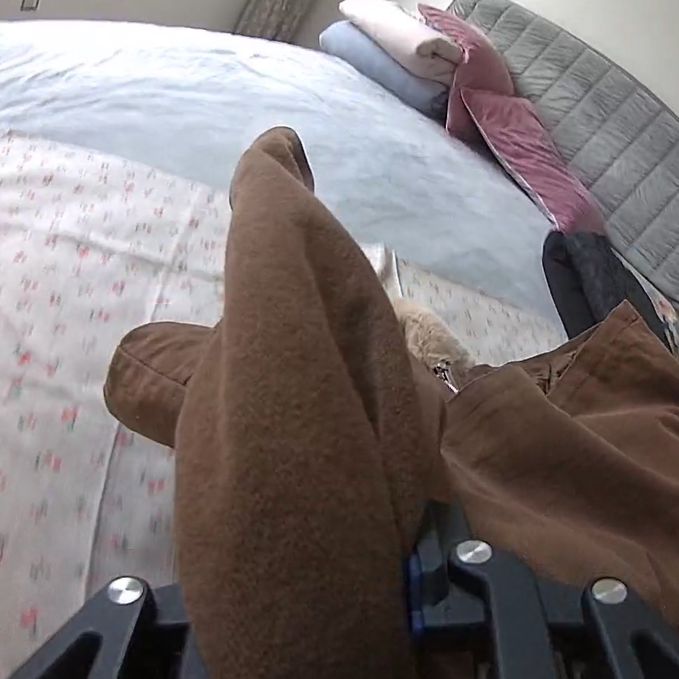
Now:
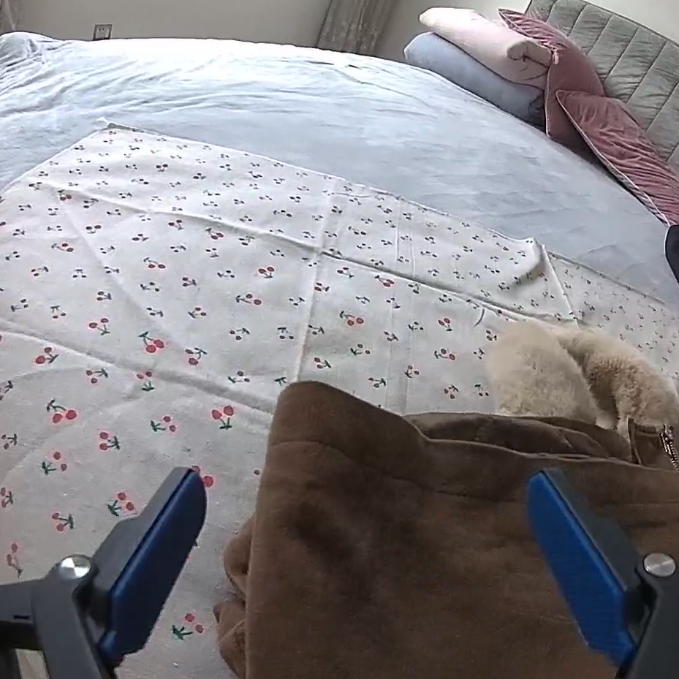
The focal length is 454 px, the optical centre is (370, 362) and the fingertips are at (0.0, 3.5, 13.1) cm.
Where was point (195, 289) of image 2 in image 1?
[59, 306]
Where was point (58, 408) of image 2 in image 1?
out of view
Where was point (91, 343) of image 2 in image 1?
out of view
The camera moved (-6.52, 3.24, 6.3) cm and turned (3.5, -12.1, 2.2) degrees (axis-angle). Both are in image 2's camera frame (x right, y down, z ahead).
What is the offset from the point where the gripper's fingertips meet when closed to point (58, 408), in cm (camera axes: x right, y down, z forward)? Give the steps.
Match in image 1: out of view, so can't triangulate
Depth by eye ≈ 18.5 cm
Right of the camera ≈ -15.4 cm
Down from the camera ≈ 2.3 cm
From the fingertips = (right, down, depth) − fingertips = (-15.4, 2.3, 18.5) − (0.0, 3.5, 13.1) = (-15.4, -1.2, 5.4) cm
Would the fingertips close on that exact spot? no
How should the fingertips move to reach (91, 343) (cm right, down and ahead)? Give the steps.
Match in image 1: out of view, so can't triangulate
Depth by eye ≈ 22.0 cm
Right of the camera ≈ -15.6 cm
Down from the camera ≈ -1.1 cm
From the fingertips = (right, down, depth) − fingertips = (-15.6, -1.1, 22.0) − (0.0, 3.5, 13.1) = (-15.6, -4.6, 8.9) cm
Would the fingertips close on that exact spot? no
